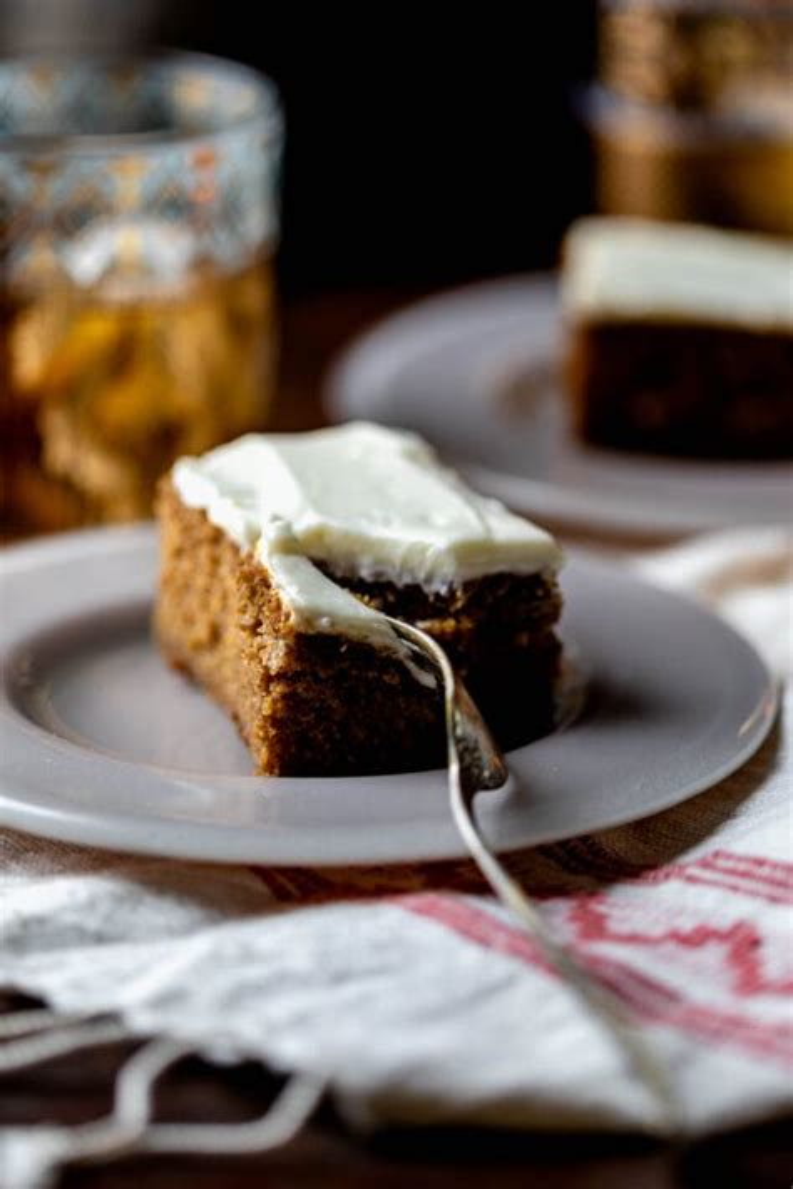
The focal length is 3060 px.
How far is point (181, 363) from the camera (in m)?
0.810
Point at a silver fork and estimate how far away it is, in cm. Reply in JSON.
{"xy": [465, 786], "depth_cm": 58.4}
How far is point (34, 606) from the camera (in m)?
0.695
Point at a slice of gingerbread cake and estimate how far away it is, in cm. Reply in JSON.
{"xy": [330, 587], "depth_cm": 60.9}
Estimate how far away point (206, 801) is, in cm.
58.2
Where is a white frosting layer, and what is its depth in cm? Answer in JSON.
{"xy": [357, 517], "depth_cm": 63.5}
